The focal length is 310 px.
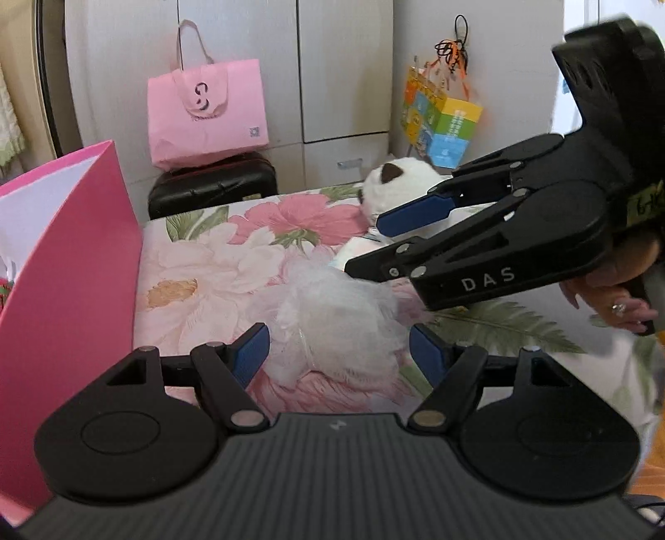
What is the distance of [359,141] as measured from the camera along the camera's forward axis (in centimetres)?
106.4

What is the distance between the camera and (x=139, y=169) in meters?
0.773

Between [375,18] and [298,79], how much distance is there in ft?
1.157

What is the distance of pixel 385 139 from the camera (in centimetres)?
110.6

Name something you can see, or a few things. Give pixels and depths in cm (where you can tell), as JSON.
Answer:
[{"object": "white fluffy puff", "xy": [336, 327]}, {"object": "pink box", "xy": [70, 266], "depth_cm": 11.3}, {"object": "flowered table", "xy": [199, 266], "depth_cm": 24.8}]

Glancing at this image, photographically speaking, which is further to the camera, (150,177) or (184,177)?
(150,177)

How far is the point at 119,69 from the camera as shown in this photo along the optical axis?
0.577 m

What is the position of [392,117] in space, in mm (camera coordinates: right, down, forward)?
(210, -514, 1054)

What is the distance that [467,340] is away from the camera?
0.190 m

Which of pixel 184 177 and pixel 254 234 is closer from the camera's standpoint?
pixel 254 234

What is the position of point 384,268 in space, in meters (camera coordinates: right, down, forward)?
(0.025, 0.006, 0.156)

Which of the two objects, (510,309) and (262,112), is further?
(262,112)

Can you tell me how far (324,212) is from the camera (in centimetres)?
31.9

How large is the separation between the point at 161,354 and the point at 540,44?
781mm

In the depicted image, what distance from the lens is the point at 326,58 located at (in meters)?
0.833

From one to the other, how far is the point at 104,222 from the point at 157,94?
67.2cm

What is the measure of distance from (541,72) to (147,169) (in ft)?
3.470

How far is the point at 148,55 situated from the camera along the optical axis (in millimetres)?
599
